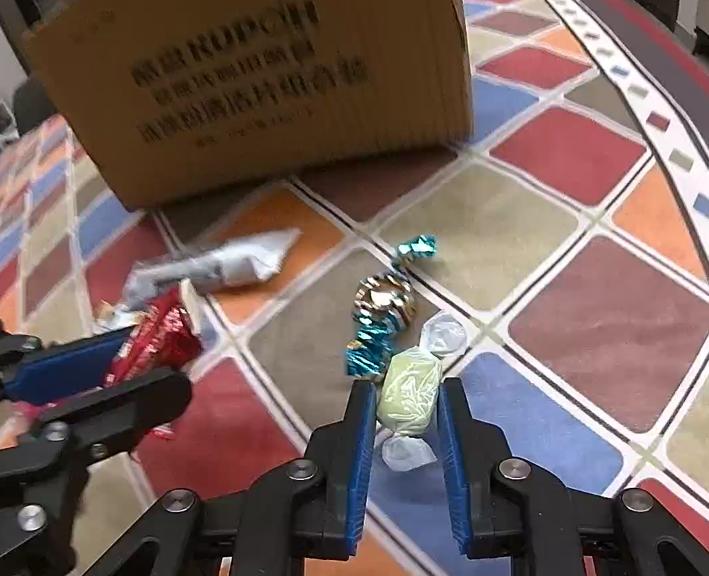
**Checking: how far is pixel (581, 479) from my camera right now?**
~10.8cm

**How far is pixel (527, 65) to pixel (480, 221)?**
~16.4cm

**Which is closest to the camera between pixel (480, 221) and pixel (426, 536)?**
Pixel (426, 536)

**At what distance from the camera does pixel (470, 430) appear?**
~9.0cm

**At what distance from the camera does pixel (506, 344) appear?**
~14.3cm

**pixel (527, 65) vs pixel (441, 297), which is further away**
Pixel (527, 65)

